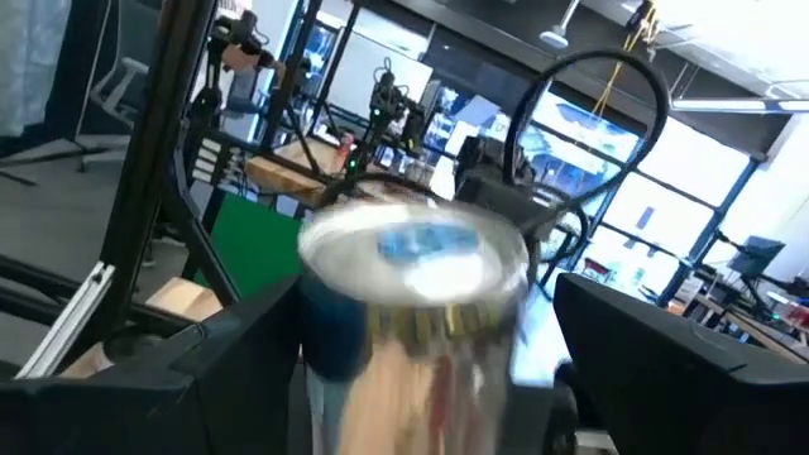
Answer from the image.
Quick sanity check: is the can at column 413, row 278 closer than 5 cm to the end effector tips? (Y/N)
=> Y
